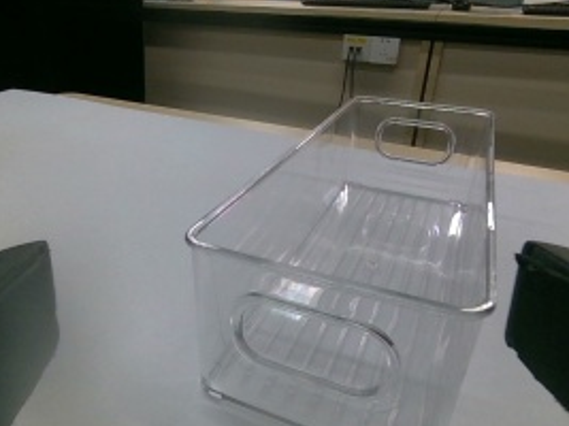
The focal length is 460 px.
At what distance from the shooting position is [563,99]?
54.89 inches

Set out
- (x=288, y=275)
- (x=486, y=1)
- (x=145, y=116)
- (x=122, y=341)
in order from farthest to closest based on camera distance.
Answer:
1. (x=486, y=1)
2. (x=145, y=116)
3. (x=122, y=341)
4. (x=288, y=275)

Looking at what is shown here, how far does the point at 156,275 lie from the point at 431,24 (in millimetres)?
1029

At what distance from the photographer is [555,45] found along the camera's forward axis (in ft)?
3.358

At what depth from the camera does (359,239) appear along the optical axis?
0.312 metres

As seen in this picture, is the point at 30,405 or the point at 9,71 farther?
the point at 9,71

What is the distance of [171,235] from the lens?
0.305m

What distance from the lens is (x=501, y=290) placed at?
274mm

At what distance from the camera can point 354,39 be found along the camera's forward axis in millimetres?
1481

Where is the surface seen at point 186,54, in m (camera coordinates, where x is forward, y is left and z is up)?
(1.708, 0.368, 0.591)

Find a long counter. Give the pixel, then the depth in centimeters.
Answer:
(429, 18), 107.8 centimeters

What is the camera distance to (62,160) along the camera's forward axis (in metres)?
0.415

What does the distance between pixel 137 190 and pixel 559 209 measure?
1.073ft

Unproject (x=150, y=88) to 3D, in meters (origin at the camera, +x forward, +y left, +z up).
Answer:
(1.823, 0.540, 0.500)

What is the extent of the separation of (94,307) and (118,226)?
89mm

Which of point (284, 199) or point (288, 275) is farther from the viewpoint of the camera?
point (284, 199)

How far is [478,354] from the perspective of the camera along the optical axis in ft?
0.739

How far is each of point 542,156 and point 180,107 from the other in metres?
1.259
